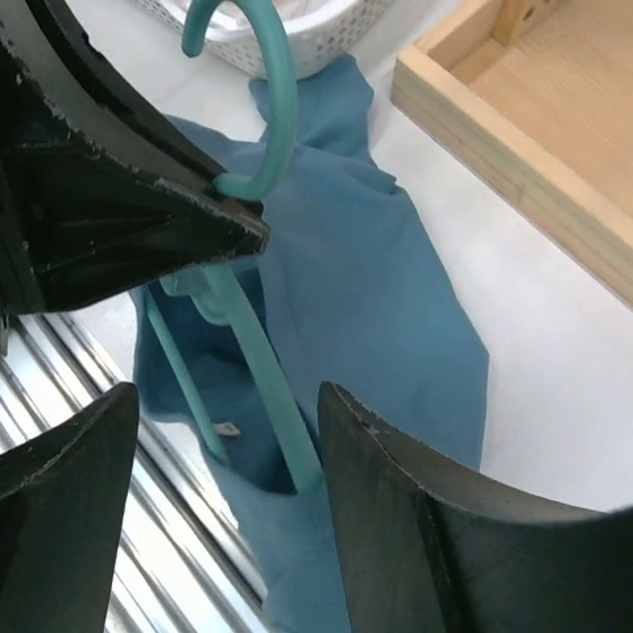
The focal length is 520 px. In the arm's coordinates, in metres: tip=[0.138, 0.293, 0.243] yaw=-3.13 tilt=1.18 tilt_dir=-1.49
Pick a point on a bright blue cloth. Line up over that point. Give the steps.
Bright blue cloth: pixel (350, 290)
Where the gripper would land: (287, 445)
Error right in the image ≈ 0.048 m
Error up in the image ≈ 0.101 m
Image right, in the arm's axes = (cos(yaw), sin(yaw)) = (cos(-3.13), sin(-3.13)) = (-1.000, -0.012)
Image up, in the arm's axes = (-sin(yaw), cos(yaw)) = (0.012, -1.000)
Move = error right · image right + error up · image up = 0.048 · (-1.000, -0.012) + 0.101 · (0.012, -1.000) = (-0.047, -0.102) m
New position = tip + move = (0.138, 0.293) + (-0.047, -0.102) = (0.091, 0.191) m
Distance to move = √((-0.047)² + (-0.102)²) = 0.112 m
Lined up to begin with (within 0.02 m)? 0.112 ≥ 0.02, so no
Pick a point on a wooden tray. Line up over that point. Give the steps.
Wooden tray: pixel (540, 91)
Where the gripper would land: (287, 445)
Error right in the image ≈ 0.203 m
Error up in the image ≈ 0.262 m
Image right, in the arm's axes = (cos(yaw), sin(yaw)) = (cos(-3.13), sin(-3.13)) = (-1.000, -0.012)
Image up, in the arm's axes = (-sin(yaw), cos(yaw)) = (0.012, -1.000)
Move = error right · image right + error up · image up = 0.203 · (-1.000, -0.012) + 0.262 · (0.012, -1.000) = (-0.200, -0.264) m
New position = tip + move = (0.138, 0.293) + (-0.200, -0.264) = (-0.062, 0.029) m
Distance to move = √((-0.200)² + (-0.264)²) = 0.331 m
Lined up to begin with (within 0.02 m)? 0.331 ≥ 0.02, so no
